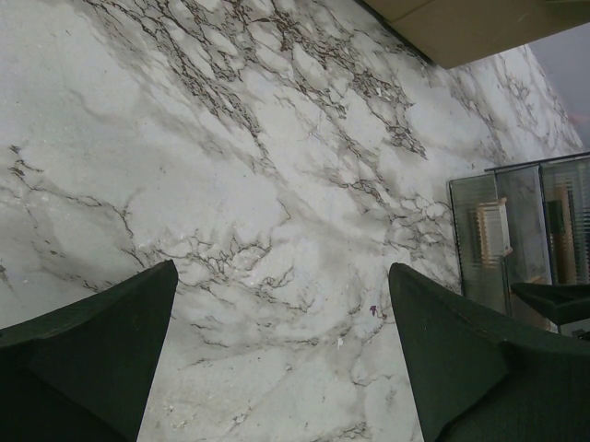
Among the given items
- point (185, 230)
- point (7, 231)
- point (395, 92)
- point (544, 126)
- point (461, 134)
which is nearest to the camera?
point (7, 231)

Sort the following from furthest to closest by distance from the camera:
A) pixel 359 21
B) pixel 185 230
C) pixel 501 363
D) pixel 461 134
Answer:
pixel 461 134, pixel 359 21, pixel 185 230, pixel 501 363

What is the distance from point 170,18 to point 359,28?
6.94 inches

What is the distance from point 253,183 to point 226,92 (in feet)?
0.198

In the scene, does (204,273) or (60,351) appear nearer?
(60,351)

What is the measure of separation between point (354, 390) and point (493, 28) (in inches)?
13.13

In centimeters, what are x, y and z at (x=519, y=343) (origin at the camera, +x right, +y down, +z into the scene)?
(4.2, 2.2, 6.7)

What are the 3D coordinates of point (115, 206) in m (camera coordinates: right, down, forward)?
(-0.095, -0.010, 0.187)

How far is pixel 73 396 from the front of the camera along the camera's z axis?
0.267 ft

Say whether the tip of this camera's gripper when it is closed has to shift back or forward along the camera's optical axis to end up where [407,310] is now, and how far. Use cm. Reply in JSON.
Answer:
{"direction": "back", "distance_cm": 2.3}

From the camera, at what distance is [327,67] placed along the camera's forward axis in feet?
0.949

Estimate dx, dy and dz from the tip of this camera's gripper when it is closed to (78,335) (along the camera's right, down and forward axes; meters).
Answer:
(-0.044, 0.007, -0.066)

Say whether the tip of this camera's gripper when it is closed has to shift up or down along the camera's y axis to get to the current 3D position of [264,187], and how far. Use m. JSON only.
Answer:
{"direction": "up", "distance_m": 0.045}

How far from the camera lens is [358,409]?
0.294m

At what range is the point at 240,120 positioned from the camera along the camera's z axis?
0.236 meters

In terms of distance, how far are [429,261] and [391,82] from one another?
0.593 ft

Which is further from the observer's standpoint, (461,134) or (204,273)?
(461,134)

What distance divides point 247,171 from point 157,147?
0.059 meters

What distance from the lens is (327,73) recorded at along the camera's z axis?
289 millimetres

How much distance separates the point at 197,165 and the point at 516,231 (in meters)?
0.416

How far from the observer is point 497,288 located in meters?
0.373

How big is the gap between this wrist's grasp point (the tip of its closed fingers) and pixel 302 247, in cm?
11.6

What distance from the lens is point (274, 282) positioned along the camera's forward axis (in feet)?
0.811

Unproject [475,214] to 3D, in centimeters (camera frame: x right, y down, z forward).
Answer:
(18.7, -1.2, 37.9)

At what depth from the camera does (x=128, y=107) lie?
0.193m

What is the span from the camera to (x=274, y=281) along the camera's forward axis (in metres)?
0.247

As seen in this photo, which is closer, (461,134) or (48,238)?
(48,238)
